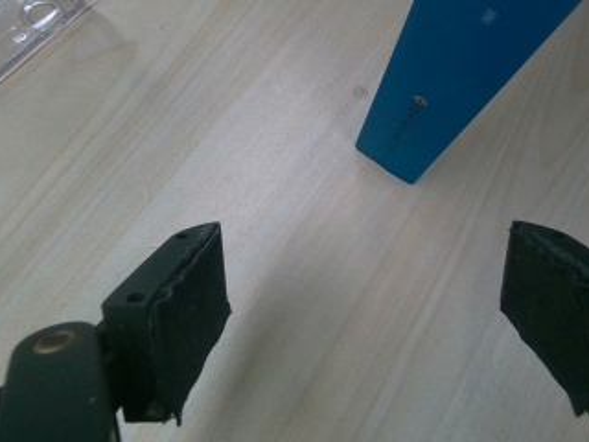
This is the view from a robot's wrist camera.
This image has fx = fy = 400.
The depth of the spot at pixel (306, 426) is 13.2 centimetres.
The depth of the book near (451, 83) is 9.7 centimetres.
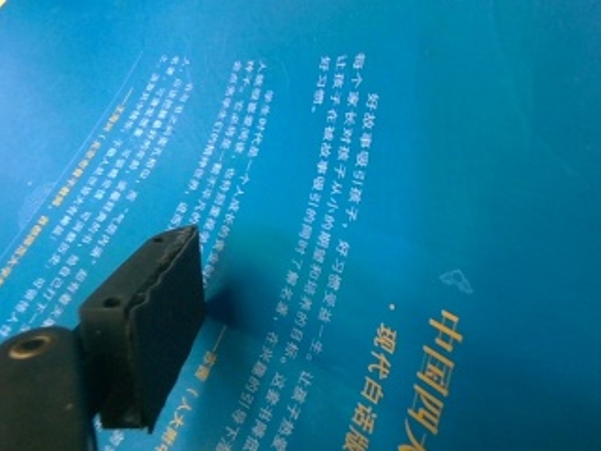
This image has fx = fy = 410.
The depth of the spot at pixel (566, 348) is 6.8 centimetres.
The depth of the spot at pixel (8, 228) is 12.4 centimetres.
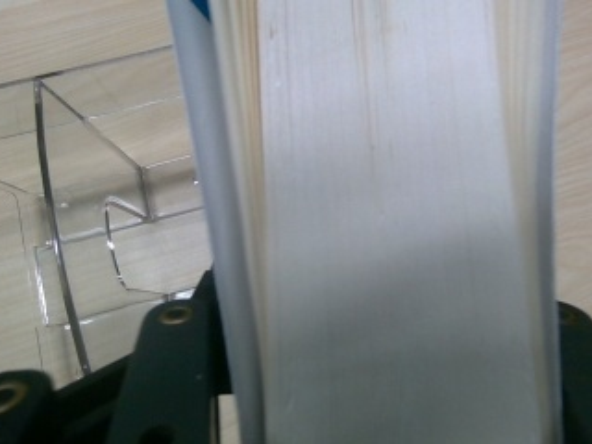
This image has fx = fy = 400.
The depth of the spot at pixel (557, 117) is 31.3 centimetres.
The depth of the spot at pixel (130, 206) is 29.8 centimetres.
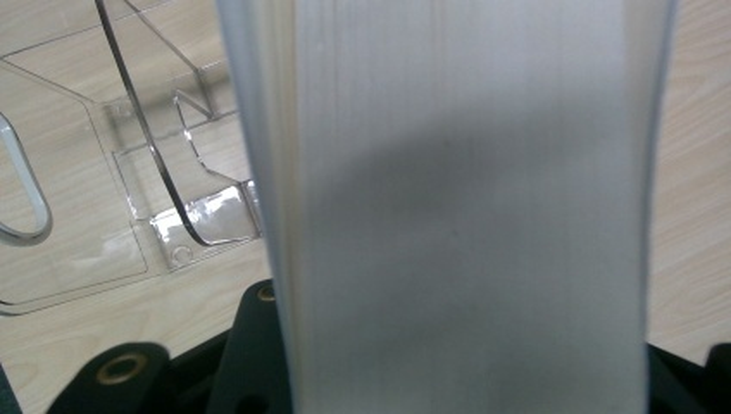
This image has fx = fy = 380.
The depth of the spot at pixel (662, 154) is 31.4 centimetres.
The depth of the spot at pixel (666, 313) is 31.1 centimetres.
